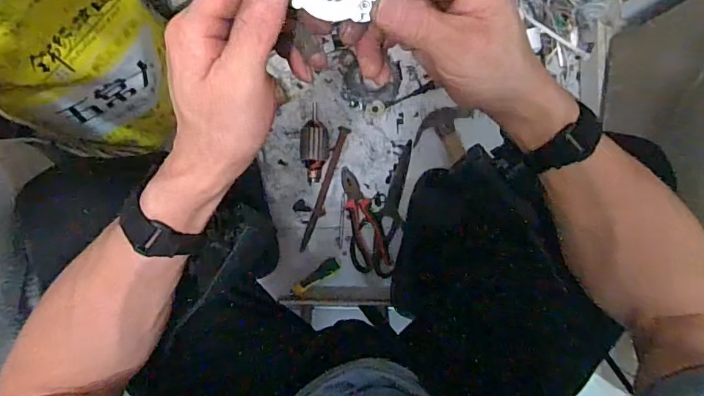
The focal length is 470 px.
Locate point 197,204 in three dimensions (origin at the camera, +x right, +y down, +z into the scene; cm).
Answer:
(-10.0, 0.4, 30.1)

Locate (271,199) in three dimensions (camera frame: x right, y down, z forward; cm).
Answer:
(-15.5, 0.2, 90.1)

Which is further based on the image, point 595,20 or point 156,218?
point 595,20

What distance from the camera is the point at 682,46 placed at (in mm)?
667

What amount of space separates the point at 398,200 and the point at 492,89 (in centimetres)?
63.1

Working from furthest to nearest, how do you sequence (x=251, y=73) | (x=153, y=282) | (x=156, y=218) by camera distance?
(x=153, y=282) → (x=156, y=218) → (x=251, y=73)

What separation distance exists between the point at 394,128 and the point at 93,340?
0.679 meters

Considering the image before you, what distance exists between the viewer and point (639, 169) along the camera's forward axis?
33.3cm

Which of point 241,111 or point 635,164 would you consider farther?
point 635,164

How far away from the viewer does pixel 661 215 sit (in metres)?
0.339

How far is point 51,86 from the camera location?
1.795ft

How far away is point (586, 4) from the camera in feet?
2.817

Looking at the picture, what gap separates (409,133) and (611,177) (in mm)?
588

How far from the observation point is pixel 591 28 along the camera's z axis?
0.866 metres

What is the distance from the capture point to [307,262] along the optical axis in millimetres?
908

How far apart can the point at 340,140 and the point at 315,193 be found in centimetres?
11.4

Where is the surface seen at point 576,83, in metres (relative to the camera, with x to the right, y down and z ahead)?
(0.438, -0.223, 0.916)

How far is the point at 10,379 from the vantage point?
0.332 metres

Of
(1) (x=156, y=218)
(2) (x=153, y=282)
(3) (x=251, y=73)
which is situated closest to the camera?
(3) (x=251, y=73)

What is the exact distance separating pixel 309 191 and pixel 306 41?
612mm

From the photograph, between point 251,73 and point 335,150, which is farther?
point 335,150

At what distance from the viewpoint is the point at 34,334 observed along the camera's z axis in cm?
33.4

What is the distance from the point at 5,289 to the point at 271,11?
346 millimetres
